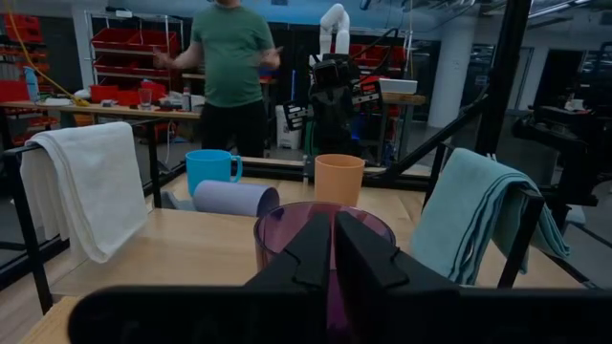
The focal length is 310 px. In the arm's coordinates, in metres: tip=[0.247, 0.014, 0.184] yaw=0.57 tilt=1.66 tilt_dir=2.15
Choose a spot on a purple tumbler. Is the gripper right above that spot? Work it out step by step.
Purple tumbler: at (281, 216)
Where the gripper would land: below the image
Gap right in the image ~ -0.023 m
Gap up in the image ~ 0.053 m
Image right, in the arm's axes = (cos(yaw), sin(yaw)) = (cos(0.57), sin(0.57)) = (0.842, 0.540)
Image up, in the arm's axes = (-sin(yaw), cos(yaw)) = (-0.540, 0.842)
Move = gap right * image right + gap up * image up = -0.023 * (0.842, 0.540) + 0.053 * (-0.540, 0.842) = (-0.048, 0.032) m
Target = tip + move = (0.247, 0.014) + (-0.048, 0.032) = (0.199, 0.046) m
Length of the move = sqrt((-0.048)**2 + 0.032**2) = 0.058 m
Lined up (within 0.02 m)? 0.058 >= 0.02, so no
